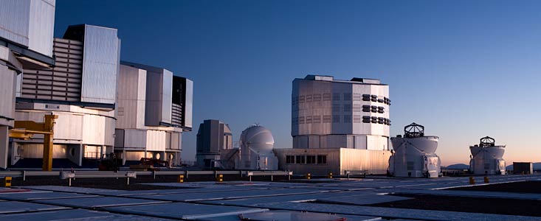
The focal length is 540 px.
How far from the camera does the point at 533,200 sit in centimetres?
2562

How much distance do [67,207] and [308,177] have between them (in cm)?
3768

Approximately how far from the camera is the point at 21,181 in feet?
124

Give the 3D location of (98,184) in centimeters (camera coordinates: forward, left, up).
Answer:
(3475, 1116, -481)

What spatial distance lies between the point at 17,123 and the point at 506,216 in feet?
183

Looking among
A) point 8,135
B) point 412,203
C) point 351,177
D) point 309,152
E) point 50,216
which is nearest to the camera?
point 50,216

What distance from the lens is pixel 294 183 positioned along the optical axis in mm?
43281

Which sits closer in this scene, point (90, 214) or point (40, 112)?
point (90, 214)

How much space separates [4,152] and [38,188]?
29.2 metres

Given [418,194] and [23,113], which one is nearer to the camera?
[418,194]

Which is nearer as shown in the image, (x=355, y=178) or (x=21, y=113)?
(x=355, y=178)

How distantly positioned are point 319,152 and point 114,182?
4213 centimetres

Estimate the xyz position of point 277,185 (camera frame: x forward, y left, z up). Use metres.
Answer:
(38.44, -0.48, -5.38)

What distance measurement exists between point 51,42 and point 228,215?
54.3 meters

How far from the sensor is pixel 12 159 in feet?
254

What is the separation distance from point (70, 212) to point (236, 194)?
1158cm

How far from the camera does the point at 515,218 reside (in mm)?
16375

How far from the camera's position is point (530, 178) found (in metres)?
69.7

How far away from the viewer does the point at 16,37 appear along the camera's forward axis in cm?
5509

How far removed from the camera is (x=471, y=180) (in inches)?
1759

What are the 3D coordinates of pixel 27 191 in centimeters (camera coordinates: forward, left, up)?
(2516, 1140, -383)

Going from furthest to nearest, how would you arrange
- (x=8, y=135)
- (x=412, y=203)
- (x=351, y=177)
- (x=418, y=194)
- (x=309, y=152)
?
(x=309, y=152)
(x=351, y=177)
(x=8, y=135)
(x=418, y=194)
(x=412, y=203)

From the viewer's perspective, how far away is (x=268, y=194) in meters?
26.6
